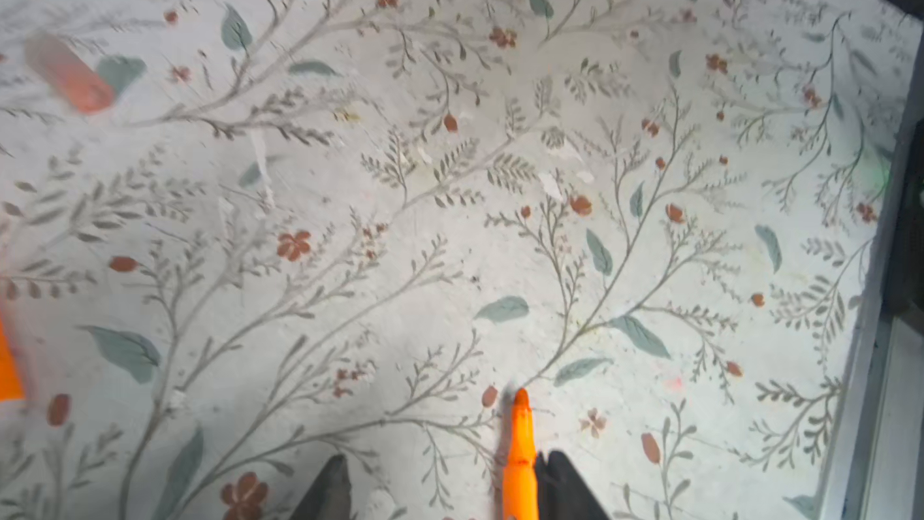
Lining my fingers up with the uncapped orange pen located at column 522, row 512 takes a sideways move of 1 inch right.
The camera sees the uncapped orange pen located at column 522, row 512 at a depth of 6 inches.
